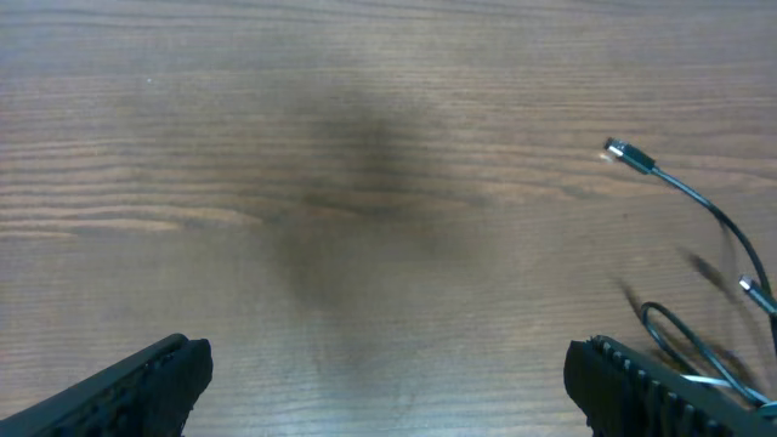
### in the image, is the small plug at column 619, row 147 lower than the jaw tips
no

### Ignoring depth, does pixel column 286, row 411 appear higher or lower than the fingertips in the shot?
lower

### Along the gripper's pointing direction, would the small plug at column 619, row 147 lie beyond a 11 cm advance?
yes

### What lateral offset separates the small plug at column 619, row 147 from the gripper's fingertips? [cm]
right by 19.3 cm

